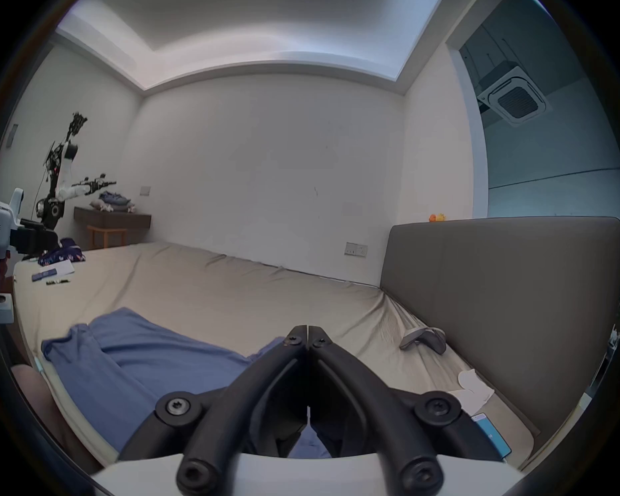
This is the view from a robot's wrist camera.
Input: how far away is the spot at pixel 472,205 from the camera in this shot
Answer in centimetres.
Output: approximately 59.1cm
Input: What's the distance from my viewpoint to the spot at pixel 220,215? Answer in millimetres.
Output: approximately 1438mm
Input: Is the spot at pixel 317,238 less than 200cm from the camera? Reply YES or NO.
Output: YES
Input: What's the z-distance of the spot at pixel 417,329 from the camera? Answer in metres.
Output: approximately 0.522m
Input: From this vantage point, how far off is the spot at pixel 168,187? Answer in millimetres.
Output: approximately 1420mm
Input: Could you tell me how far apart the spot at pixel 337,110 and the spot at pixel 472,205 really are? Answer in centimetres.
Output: approximately 133.4cm
